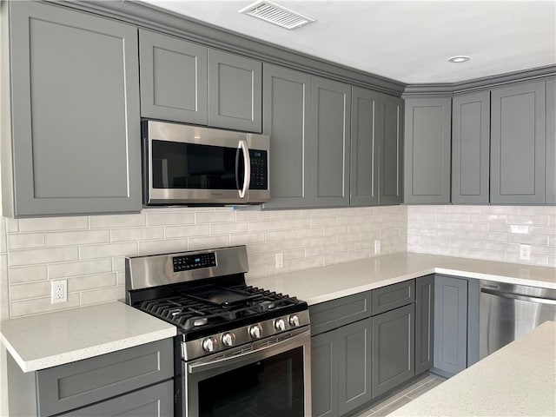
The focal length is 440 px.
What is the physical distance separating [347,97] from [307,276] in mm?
1340

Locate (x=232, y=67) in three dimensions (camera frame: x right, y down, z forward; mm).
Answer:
(-259, -800, 2469)

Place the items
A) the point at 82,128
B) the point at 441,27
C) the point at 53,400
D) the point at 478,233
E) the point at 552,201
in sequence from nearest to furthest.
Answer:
the point at 53,400 → the point at 82,128 → the point at 441,27 → the point at 552,201 → the point at 478,233

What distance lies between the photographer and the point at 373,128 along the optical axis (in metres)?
3.45

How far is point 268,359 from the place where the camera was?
2.15 metres

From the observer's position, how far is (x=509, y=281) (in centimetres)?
305

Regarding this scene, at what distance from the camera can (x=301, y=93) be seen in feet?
9.42

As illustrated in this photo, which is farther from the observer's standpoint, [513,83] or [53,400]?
[513,83]

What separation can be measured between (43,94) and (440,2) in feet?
5.98

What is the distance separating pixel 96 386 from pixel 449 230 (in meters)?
3.29

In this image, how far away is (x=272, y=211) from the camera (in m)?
3.09

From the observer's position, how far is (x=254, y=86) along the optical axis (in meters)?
2.58

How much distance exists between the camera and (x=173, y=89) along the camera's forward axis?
2.21 metres

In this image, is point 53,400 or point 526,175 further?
point 526,175

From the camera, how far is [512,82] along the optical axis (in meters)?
3.34

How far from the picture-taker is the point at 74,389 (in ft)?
5.32

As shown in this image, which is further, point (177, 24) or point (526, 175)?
point (526, 175)

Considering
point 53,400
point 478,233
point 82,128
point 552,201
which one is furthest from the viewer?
point 478,233

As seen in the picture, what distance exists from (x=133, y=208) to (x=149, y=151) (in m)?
0.28

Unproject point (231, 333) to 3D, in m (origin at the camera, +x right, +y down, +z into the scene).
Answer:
(-0.21, 0.57, 1.98)

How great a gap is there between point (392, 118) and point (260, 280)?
176 cm

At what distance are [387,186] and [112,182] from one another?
231 centimetres

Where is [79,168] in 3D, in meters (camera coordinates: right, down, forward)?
(-0.88, -0.17, 1.93)
